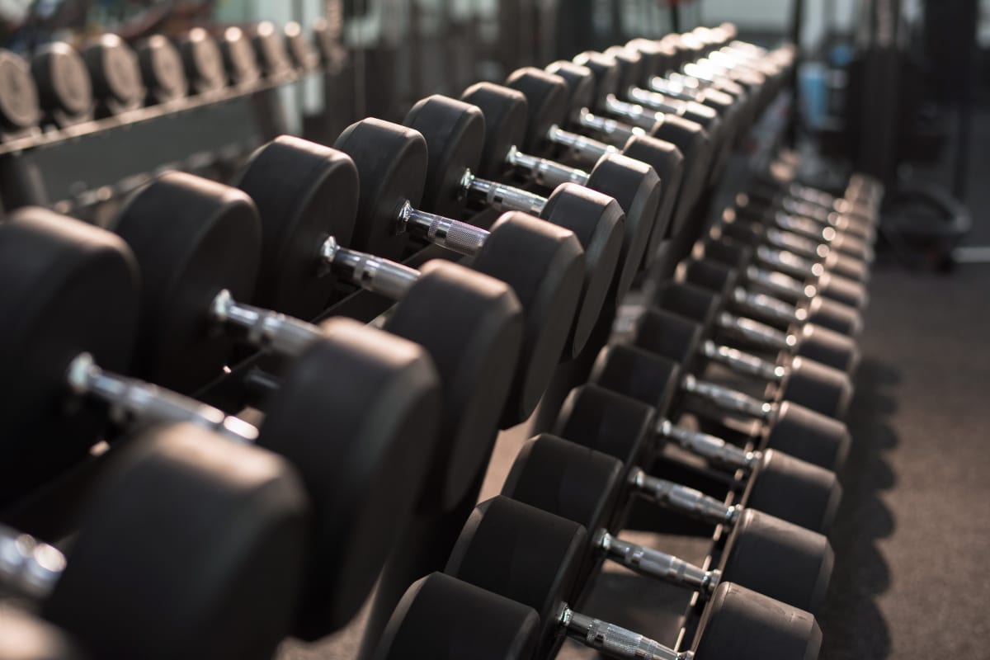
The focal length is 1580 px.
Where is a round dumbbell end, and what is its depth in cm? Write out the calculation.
Position in the image: (778, 560)
Edge pixels: (729, 535), (827, 584)
Span in the image = √((827 − 729)² + (584 − 535)²) = 110 px
True span ≈ 10.0 cm
Distance from the camera = focal length × true span ÷ span in the image = 1580 × 10.0 ÷ 110 = 143.6 cm
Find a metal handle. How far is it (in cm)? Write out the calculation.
Position in the image: (150, 401)
Edge pixels: (68, 373), (256, 436)
Span in the image = √((256 − 68)² + (436 − 373)²) = 198 px
True span ≈ 12.1 cm
Distance from the camera = focal length × true span ÷ span in the image = 1580 × 12.1 ÷ 198 = 96.6 cm
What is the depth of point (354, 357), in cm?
92.1
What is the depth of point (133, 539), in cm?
82.7
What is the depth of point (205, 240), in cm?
103.0
